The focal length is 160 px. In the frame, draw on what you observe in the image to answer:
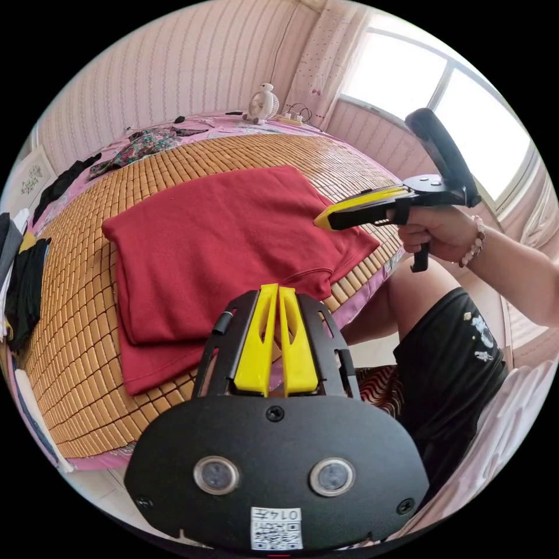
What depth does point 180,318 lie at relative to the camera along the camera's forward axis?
0.595ft

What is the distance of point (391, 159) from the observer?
102.9 cm

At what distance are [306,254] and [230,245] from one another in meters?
0.121

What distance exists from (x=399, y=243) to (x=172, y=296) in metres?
0.540

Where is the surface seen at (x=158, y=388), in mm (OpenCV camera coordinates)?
(-159, 132, 149)

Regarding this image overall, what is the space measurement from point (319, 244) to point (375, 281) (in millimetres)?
171

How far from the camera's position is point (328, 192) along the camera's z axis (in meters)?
0.421

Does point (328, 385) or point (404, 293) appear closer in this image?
point (328, 385)

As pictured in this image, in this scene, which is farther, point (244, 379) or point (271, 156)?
point (271, 156)

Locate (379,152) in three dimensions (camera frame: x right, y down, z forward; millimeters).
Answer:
(924, -1246, 1068)

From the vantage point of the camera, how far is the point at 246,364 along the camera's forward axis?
0.222 feet

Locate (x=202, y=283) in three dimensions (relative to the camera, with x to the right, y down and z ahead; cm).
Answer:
(-10.6, -0.2, 20.4)

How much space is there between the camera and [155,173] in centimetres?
34.5

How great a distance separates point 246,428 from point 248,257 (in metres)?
0.223

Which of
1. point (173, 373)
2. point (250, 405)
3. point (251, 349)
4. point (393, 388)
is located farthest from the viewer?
point (393, 388)

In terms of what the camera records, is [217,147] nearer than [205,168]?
No

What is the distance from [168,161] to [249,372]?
68.8 centimetres

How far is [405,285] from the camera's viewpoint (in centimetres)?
31.5

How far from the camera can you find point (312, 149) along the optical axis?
2.012 ft

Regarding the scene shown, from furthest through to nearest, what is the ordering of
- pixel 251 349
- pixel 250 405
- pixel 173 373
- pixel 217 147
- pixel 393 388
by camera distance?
pixel 217 147 → pixel 393 388 → pixel 173 373 → pixel 251 349 → pixel 250 405

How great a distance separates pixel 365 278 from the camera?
0.302 meters

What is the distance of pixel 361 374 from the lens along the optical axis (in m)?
0.372

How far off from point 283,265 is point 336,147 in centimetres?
98.5
